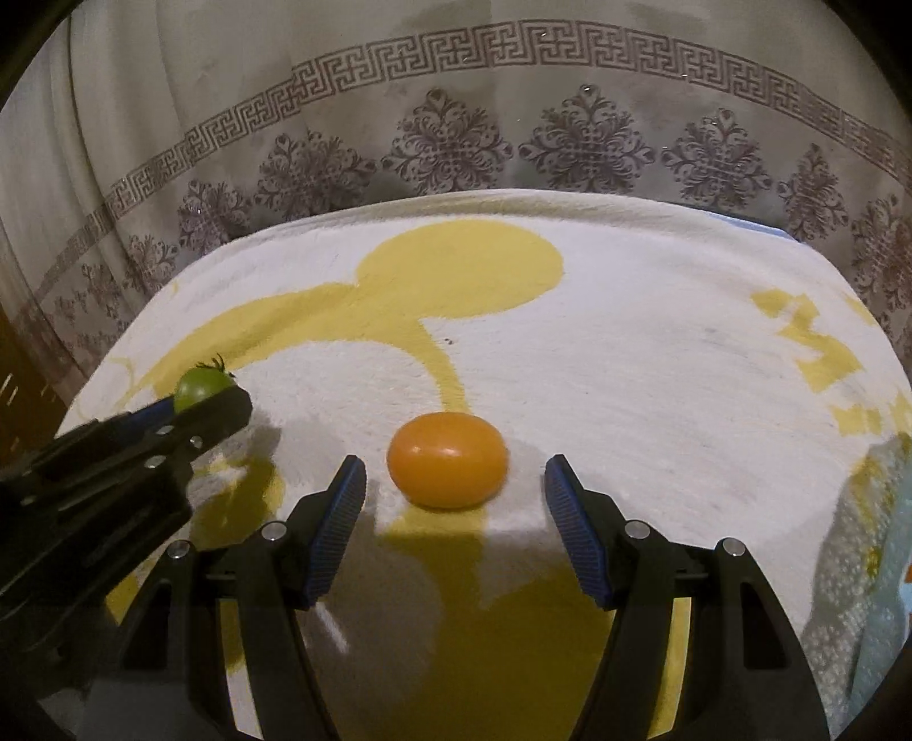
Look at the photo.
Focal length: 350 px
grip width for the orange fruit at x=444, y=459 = 0.043 m
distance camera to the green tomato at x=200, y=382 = 0.124 m
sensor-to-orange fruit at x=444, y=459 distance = 0.113 m
